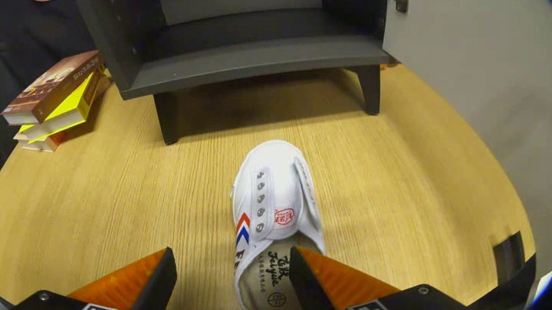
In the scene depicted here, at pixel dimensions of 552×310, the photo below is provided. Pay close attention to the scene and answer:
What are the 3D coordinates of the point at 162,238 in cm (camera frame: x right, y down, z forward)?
(-12.9, 11.3, 25.6)

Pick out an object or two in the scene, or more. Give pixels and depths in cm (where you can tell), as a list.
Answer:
- white shoe [273,226]
- desk [81,210]: 27.5 cm
- shoe cabinet [227,19]: 41.1 cm
- cabinet door [472,57]

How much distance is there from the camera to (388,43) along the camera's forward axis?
0.27 m

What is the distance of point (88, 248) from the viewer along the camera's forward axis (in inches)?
9.34

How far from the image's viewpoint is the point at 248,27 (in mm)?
371

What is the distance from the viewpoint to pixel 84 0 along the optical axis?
5.63 inches

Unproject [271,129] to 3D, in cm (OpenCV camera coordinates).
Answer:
(-0.7, -4.3, 37.0)

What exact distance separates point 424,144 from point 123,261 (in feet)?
1.48

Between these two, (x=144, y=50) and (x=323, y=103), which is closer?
(x=144, y=50)

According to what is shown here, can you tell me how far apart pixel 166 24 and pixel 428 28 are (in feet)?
1.56

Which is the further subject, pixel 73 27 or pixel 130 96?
pixel 73 27

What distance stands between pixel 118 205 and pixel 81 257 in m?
0.10

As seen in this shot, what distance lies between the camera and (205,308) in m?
0.20

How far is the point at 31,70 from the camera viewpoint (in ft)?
1.72

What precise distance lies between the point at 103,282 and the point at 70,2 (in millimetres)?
859

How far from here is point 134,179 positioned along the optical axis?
12.40 inches

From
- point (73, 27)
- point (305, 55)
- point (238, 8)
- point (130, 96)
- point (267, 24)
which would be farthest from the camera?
point (73, 27)

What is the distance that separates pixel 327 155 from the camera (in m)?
0.33
